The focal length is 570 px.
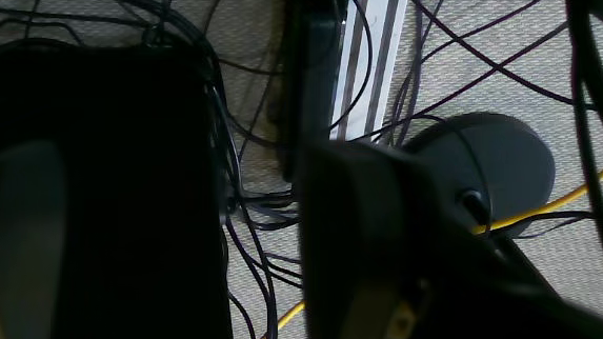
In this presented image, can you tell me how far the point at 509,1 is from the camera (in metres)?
0.552

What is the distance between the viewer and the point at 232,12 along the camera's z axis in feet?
1.567

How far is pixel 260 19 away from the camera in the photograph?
487mm

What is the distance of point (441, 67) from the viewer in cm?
56.7

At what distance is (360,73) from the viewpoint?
0.525 m
